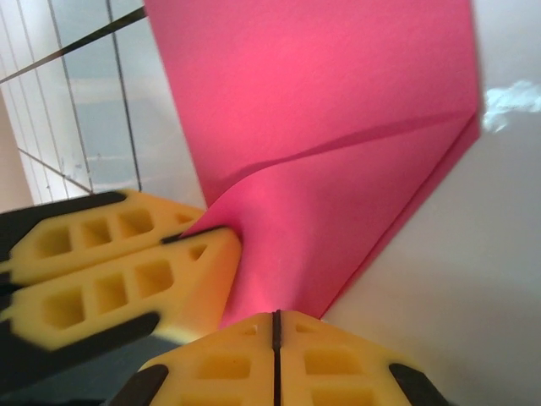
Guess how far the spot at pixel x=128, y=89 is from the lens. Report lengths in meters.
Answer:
Approximately 0.158 m
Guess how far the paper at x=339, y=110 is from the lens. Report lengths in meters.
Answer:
Approximately 0.075 m
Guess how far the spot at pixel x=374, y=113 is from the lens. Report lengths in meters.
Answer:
Approximately 0.069 m
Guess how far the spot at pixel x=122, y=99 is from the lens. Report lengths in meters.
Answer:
Approximately 0.166 m
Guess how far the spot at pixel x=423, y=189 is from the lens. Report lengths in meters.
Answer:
Approximately 0.066 m
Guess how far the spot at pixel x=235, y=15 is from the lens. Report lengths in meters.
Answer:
Approximately 0.092 m
